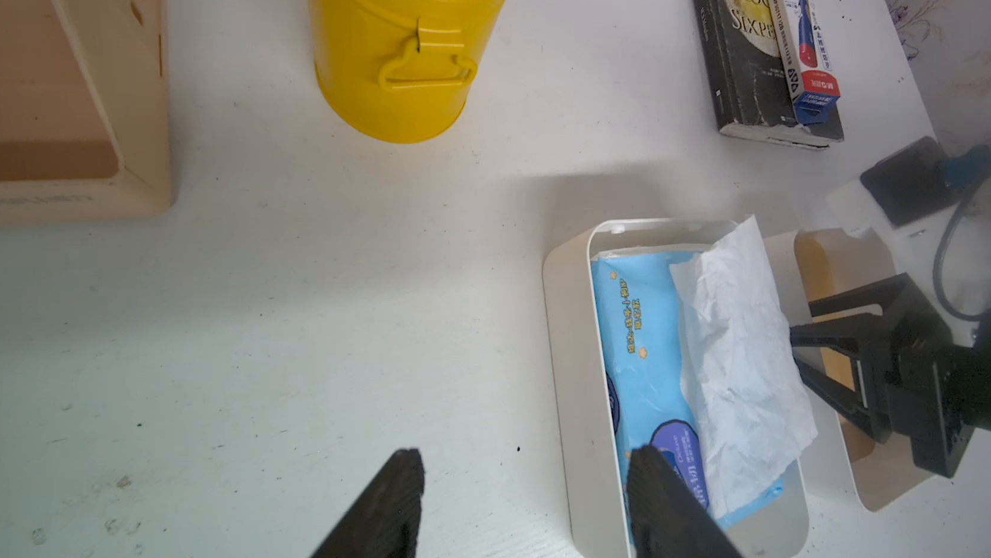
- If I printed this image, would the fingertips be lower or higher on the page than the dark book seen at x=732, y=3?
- lower
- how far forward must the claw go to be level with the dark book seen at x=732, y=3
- about 37.2 centimeters
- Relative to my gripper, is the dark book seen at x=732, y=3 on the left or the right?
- right
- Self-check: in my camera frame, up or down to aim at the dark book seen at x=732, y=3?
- up
